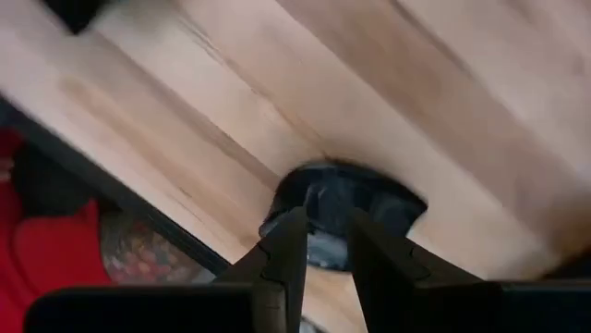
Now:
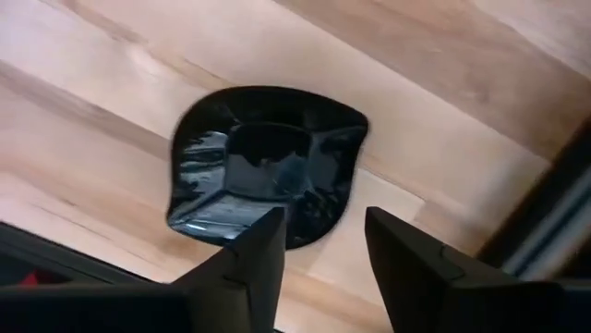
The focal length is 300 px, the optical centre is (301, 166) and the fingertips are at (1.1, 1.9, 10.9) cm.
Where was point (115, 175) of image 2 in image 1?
[223, 183]
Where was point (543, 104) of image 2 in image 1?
[569, 216]
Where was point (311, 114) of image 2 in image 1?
[381, 195]
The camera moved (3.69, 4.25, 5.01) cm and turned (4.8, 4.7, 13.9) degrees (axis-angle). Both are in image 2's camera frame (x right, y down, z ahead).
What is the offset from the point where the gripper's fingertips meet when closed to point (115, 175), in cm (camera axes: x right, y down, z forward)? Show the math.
Match in image 1: (223, 183)
Lens distortion: small
Without the rotation = (223, 183) rotated by (-4.8, -4.7, -13.9) degrees = (205, 231)
Disparity in x = 205 − 115 = 90 px
Pixels from centre = 205 − 301 = -96 px
Depth = (focal length × move right − pixels from centre × move ahead) ÷ disparity = (300 × 3.69 − (-96) × 5.01) ÷ 90 = (1107 − (-480.96)) ÷ 90 = 1587.96 ÷ 90 = 17.6 cm
Right of the camera = (x − centre x) × depth ÷ focal length = (115 − 301) × 17.6 ÷ 300 = -10.9 cm
Down from the camera = (y − centre y) × depth ÷ focal length = (175 − 166) × 17.6 ÷ 300 = 0.5 cm
Offset = (right, down, depth) − fingertips = (-10.9, 0.5, 17.6) − (1.1, 1.9, 10.9) = (-12.0, -1.4, 6.7) cm
Is that point where the fingertips would close? no
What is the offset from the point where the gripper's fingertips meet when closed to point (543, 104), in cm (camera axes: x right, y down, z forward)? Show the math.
Match in image 1: (569, 216)
Lens distortion: small
Without the rotation = (569, 216) rotated by (-4.8, -4.7, -13.9) degrees = (536, 178)
Disparity in y = 178 − 104 = 74 px
Pixels from centre = 178 − 166 = 12 px
Depth = (focal length × move down − pixels from centre × move ahead) ÷ disparity = (300 × 4.25 − 12 × 5.01) ÷ 74 = (1275 − 60.12) ÷ 74 = 1214.88 ÷ 74 = 16.4 cm
Right of the camera ≈ 13.4 cm
Down from the camera ≈ -3.4 cm
Offset = (right, down, depth) − fingertips = (13.4, -3.4, 16.4) − (1.1, 1.9, 10.9) = (12.3, -5.3, 5.5) cm
Is that point where the fingertips would close? no
